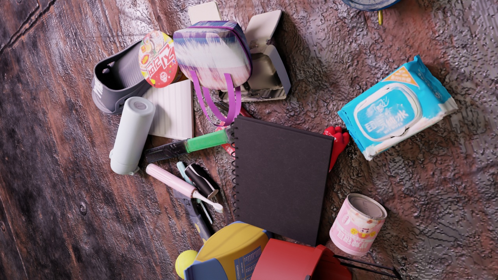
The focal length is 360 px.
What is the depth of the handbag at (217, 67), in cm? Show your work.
Opposite edges: (218, 20), (218, 126)
Physical size parallel to the image plane ≈ 17.3 cm
Size in the image = 126 - 20 = 106 px
Depth = focal length × physical size / size in the image = 360 × 17.3 / 106 = 58.8 cm
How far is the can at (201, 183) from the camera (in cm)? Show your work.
Opposite edges: (188, 165), (214, 195)
Physical size parallel to the image plane ≈ 8.6 cm
Size in the image = √((214 - 188)² + (195 - 165)²) = 40 px
Depth = focal length × physical size / size in the image = 360 × 8.6 / 40 = 77.4 cm
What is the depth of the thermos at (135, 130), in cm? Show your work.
Opposite edges: (142, 97), (119, 174)
Physical size parallel to the image plane ≈ 18.6 cm
Size in the image = √((142 - 119)² + (174 - 97)²) = 80 px
Depth = focal length × physical size / size in the image = 360 × 18.6 / 80 = 83.7 cm
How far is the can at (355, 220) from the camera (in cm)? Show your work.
Opposite edges: (371, 198), (344, 252)
Physical size parallel to the image plane ≈ 9.6 cm
Size in the image = √((371 - 344)² + (252 - 198)²) = 60 px
Depth = focal length × physical size / size in the image = 360 × 9.6 / 60 = 57.6 cm
